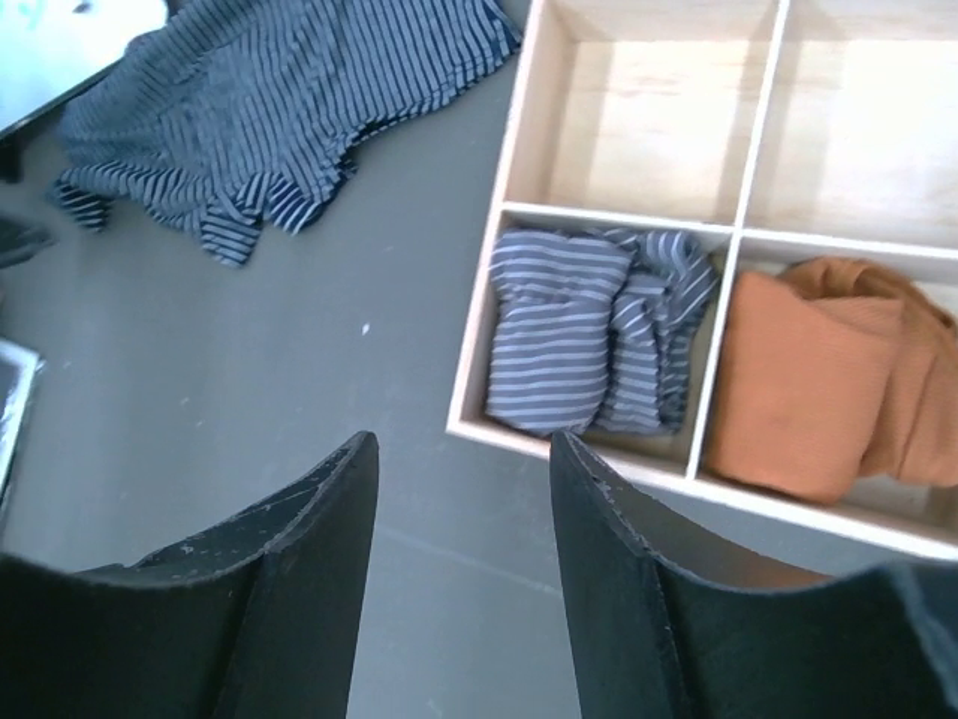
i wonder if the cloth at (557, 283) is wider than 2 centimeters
Yes
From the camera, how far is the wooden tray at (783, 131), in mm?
About 283 millimeters
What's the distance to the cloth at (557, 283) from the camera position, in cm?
About 26.8 centimeters
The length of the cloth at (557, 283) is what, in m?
About 0.090 meters
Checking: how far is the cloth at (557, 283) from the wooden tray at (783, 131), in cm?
About 13.7 centimeters
